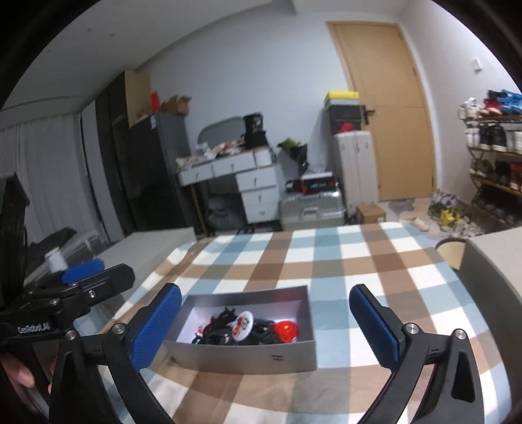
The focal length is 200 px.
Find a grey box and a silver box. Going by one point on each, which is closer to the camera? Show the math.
Grey box: pixel (278, 304), depth ≈ 26.4 cm
Silver box: pixel (321, 209), depth ≈ 138.1 cm
Compare the depths: 26.4 < 138.1
Closer to the camera: grey box
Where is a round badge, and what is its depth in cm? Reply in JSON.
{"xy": [241, 327], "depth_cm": 22.7}
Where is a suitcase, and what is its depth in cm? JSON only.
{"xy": [354, 156], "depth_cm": 136.1}
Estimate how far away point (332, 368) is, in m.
0.184
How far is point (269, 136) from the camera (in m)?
1.911
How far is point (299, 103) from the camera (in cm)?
171.5
